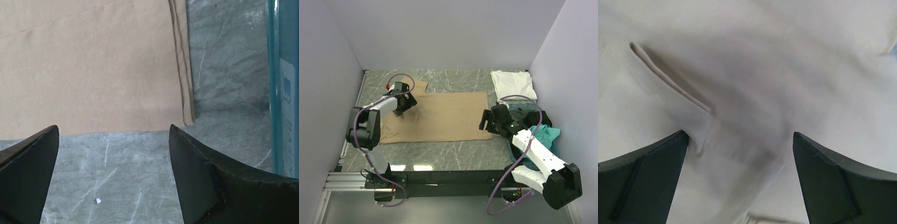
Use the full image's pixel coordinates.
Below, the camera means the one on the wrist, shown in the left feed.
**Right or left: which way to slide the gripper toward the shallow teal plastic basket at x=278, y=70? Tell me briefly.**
Right.

